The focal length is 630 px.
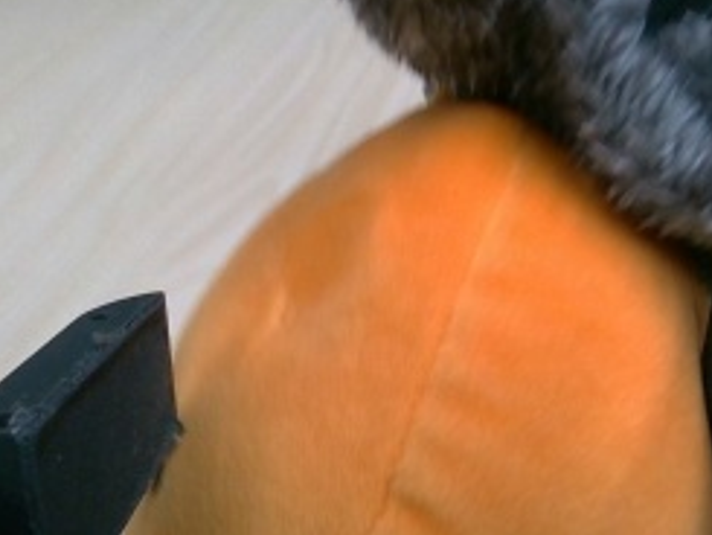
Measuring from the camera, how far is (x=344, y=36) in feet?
1.28

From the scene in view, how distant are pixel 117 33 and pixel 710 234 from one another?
1.321 feet

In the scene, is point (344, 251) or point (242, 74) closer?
point (344, 251)

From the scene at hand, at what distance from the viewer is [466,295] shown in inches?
3.59

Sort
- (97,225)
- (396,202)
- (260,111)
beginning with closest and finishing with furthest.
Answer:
(396,202)
(97,225)
(260,111)

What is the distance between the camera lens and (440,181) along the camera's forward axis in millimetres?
99

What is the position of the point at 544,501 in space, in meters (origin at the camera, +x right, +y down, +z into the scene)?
(0.023, 0.029, 0.075)

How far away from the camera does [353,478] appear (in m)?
0.08

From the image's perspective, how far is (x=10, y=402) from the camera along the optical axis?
0.213ft

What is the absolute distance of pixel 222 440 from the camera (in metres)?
0.09

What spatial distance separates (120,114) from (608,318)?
311mm

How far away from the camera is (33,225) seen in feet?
0.92

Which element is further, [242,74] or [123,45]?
[123,45]

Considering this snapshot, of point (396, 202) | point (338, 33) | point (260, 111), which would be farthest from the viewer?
point (338, 33)

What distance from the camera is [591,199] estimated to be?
10.0 centimetres

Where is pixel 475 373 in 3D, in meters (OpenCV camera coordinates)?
(0.017, 0.015, 0.089)

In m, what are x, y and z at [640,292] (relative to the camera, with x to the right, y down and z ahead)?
(0.041, 0.004, 0.089)

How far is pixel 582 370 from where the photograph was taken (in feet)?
0.29

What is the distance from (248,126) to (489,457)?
0.28 meters

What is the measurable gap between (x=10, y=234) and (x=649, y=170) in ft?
0.87

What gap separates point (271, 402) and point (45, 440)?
1.30 inches

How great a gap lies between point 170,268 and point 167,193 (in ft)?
0.16
